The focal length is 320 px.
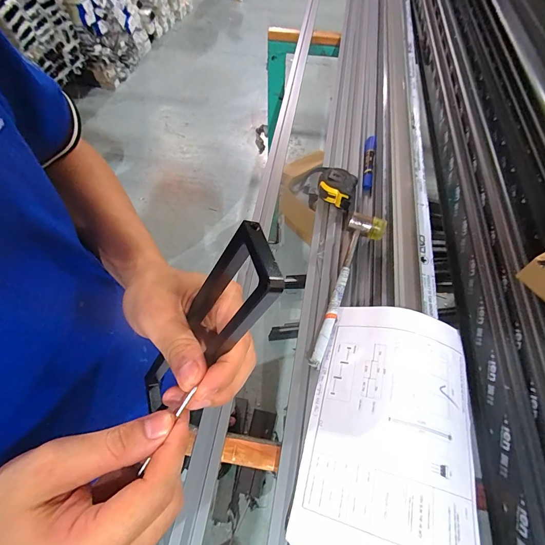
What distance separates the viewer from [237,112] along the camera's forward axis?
2045 mm

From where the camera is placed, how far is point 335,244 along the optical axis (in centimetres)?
57.5

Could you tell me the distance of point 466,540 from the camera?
0.33 m

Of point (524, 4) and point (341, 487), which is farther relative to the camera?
point (524, 4)

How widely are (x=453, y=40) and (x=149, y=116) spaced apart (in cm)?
180.4

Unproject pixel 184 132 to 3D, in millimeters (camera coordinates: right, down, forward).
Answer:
(-538, -855, 1972)

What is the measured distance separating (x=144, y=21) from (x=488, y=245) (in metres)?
2.54

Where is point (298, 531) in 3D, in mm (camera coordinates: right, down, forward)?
(30, 290, 361)

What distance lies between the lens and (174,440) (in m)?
0.18

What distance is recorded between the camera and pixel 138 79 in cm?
215.1

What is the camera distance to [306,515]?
366 millimetres

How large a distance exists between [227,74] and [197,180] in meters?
0.89

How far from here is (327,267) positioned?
0.55 m

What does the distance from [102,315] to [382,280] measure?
423 millimetres

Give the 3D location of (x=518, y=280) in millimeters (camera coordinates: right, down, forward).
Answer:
(311, 11, 409)

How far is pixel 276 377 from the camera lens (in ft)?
4.29

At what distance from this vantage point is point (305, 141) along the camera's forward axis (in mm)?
1964

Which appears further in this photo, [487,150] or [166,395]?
[487,150]

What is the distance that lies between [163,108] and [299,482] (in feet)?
7.13

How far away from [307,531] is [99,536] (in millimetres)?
290

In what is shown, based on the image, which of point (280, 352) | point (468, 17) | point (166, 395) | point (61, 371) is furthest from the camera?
point (280, 352)

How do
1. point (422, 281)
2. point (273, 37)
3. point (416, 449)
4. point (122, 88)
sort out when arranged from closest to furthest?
point (416, 449) < point (422, 281) < point (273, 37) < point (122, 88)

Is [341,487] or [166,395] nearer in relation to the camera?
[166,395]
